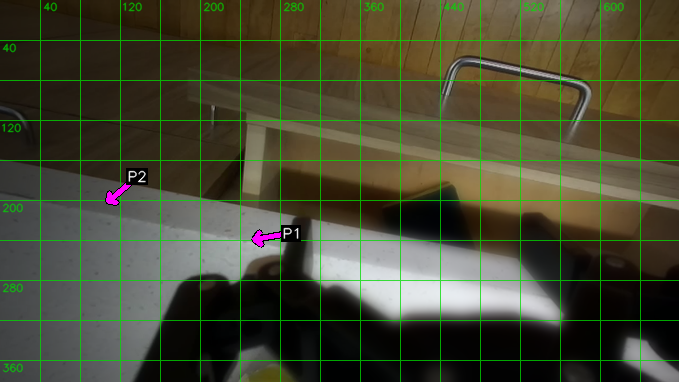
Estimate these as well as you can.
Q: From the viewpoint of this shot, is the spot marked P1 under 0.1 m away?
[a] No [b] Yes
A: a
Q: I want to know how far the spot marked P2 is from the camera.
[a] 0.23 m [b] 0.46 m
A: a
